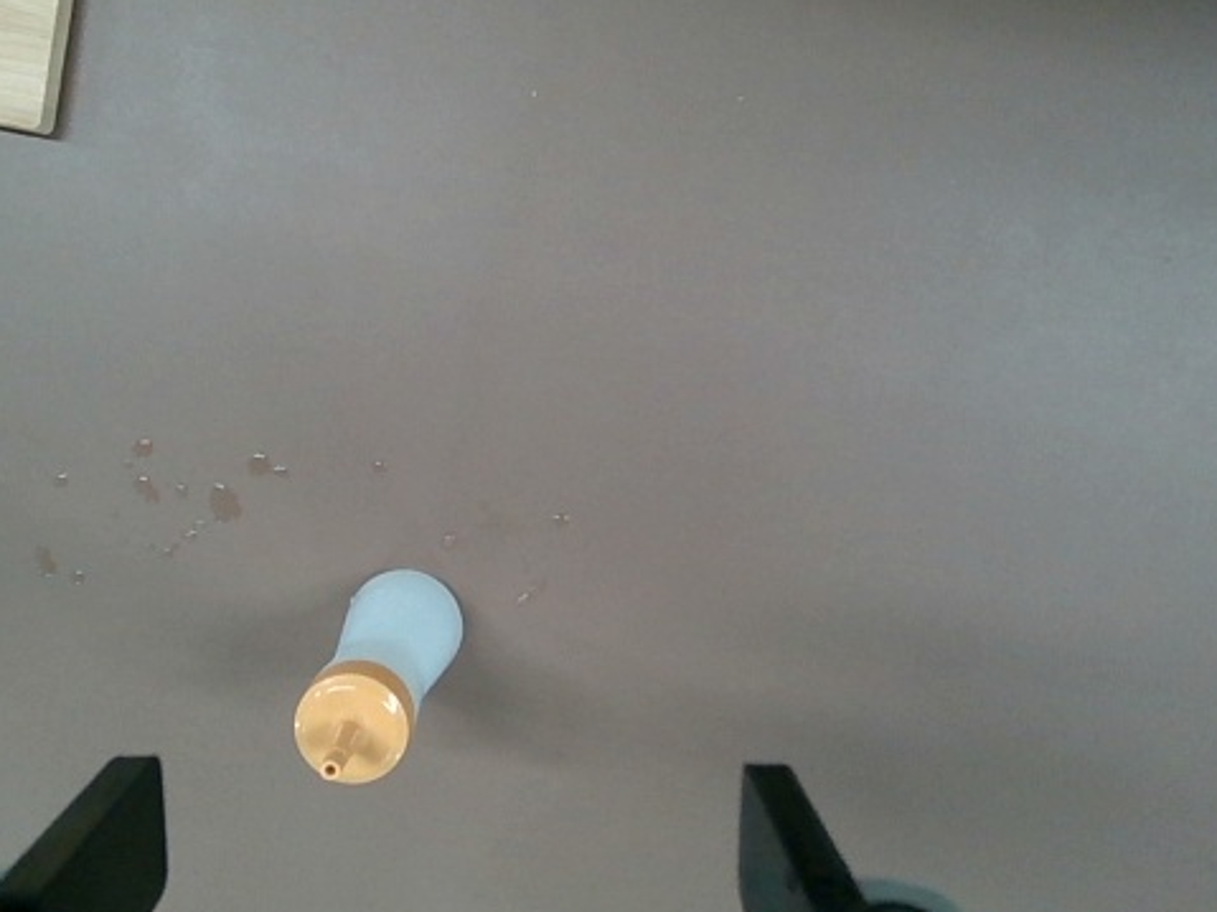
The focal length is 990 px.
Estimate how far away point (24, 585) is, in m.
0.62
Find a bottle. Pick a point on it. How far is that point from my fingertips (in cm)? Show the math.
Where the fingertips would meet: pixel (459, 783), depth ~ 16.4 cm
Bottle: pixel (402, 626), depth ~ 53.2 cm
Forward = object depth - fingertip depth = 53.2 - 16.4 = 36.8 cm
Right of the fingertips ~ -5.5 cm
Down from the fingertips ~ 4.9 cm
Distance = sqrt(forward**2 + right**2 + down**2) = sqrt(36.8**2 + (-5.5)**2 + 4.9**2) = 37.5 cm
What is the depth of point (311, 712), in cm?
44.5
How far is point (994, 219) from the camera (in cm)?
56.7
